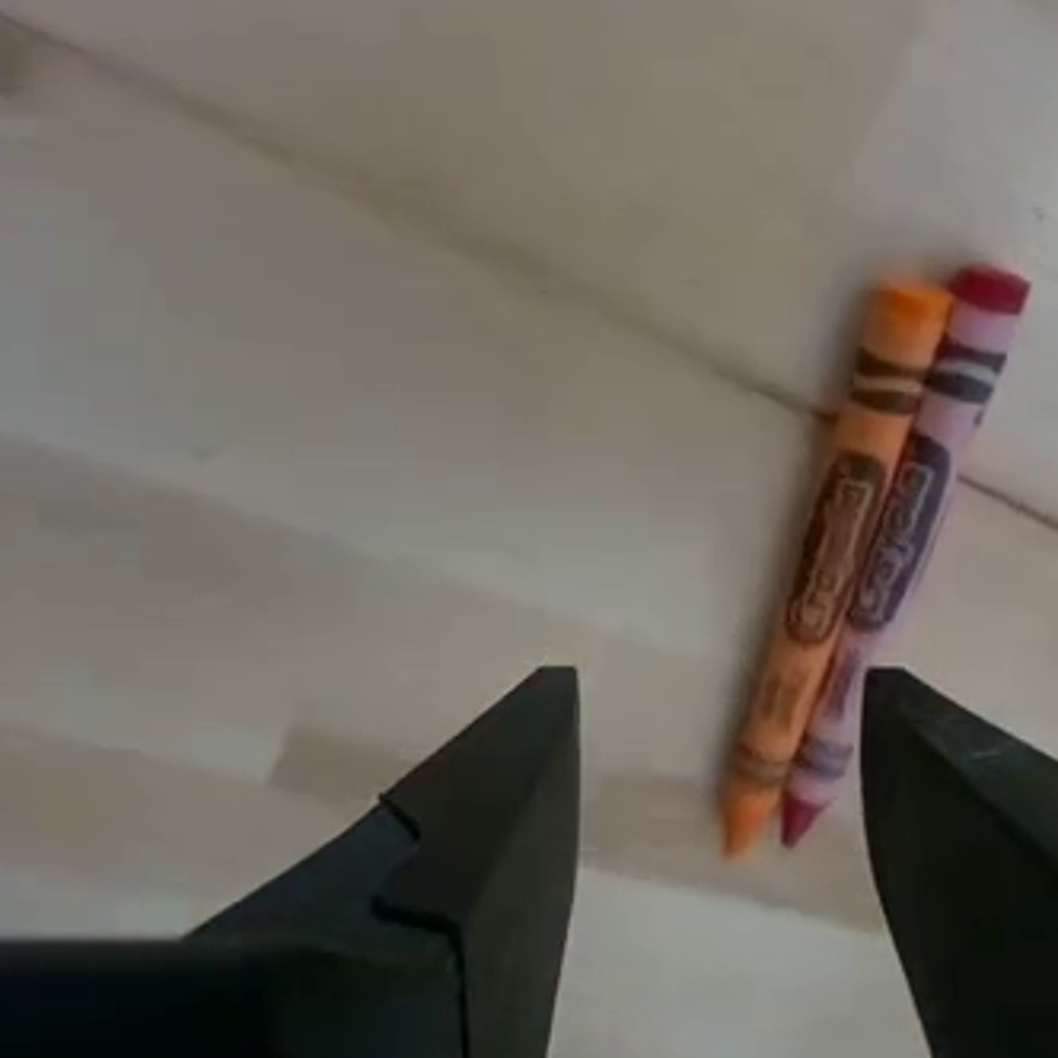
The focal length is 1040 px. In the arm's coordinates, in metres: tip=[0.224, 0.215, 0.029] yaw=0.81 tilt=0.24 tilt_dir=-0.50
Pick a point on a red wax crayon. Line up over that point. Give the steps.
Red wax crayon: pixel (919, 508)
Going straight down, the gripper lands at: (707, 537)
Error right in the picture ≈ 0.025 m
Error up in the picture ≈ 0.007 m
Picture right, in the arm's axes = (cos(yaw), sin(yaw)) = (cos(0.81), sin(0.81)) = (0.689, 0.724)
Picture up, in the arm's axes = (-sin(yaw), cos(yaw)) = (-0.724, 0.689)
Move = error right × picture right + error up × picture up = 0.025 × (0.689, 0.724) + 0.007 × (-0.724, 0.689) = (0.012, 0.023) m
Goal = tip + move = (0.224, 0.215) + (0.012, 0.023) = (0.236, 0.238) m
Length of the move = √(0.012² + 0.023²) = 0.026 m
Lined up already (within 0.02 m)? 0.026 ≥ 0.02, so no
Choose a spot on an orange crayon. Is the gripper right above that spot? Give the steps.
Orange crayon: pixel (820, 591)
Going straight down, the gripper lands at: (707, 537)
Error right in the picture ≈ 0.014 m
Error up in the picture ≈ -0.006 m
Picture right, in the arm's axes = (cos(yaw), sin(yaw)) = (cos(0.81), sin(0.81)) = (0.689, 0.724)
Picture up, in the arm's axes = (-sin(yaw), cos(yaw)) = (-0.724, 0.689)
Move = error right × picture right + error up × picture up = 0.014 × (0.689, 0.724) + (-0.006) × (-0.724, 0.689) = (0.014, 0.006) m
Goal = tip + move = (0.224, 0.215) + (0.014, 0.006) = (0.238, 0.221) m
Length of the move = √(0.014² + 0.006²) = 0.015 m
Lined up (within 0.02 m)? 0.015 < 0.02, so yes
